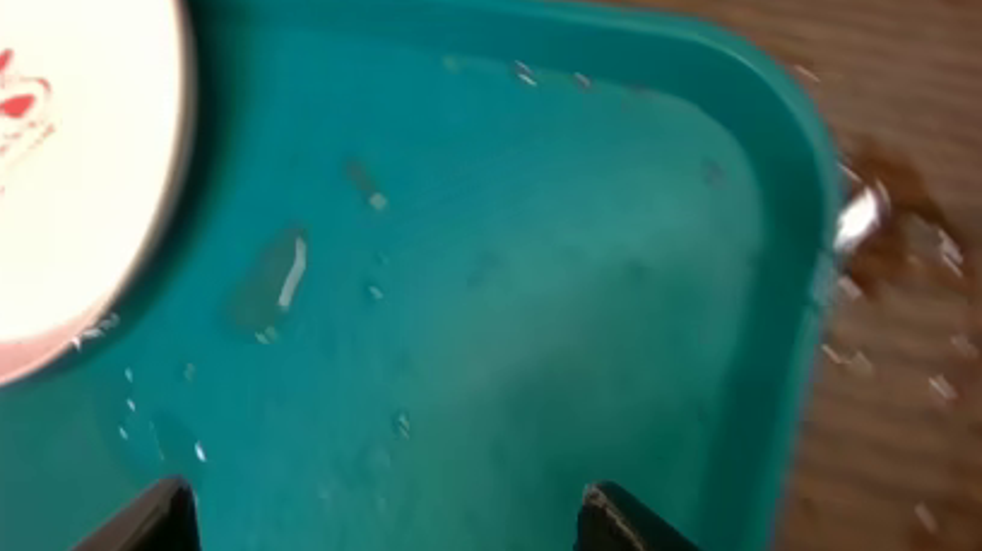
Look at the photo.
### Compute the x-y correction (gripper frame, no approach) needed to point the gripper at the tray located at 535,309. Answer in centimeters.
3.9 centimeters to the right, 3.2 centimeters down

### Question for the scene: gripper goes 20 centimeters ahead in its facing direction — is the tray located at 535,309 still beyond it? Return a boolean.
false

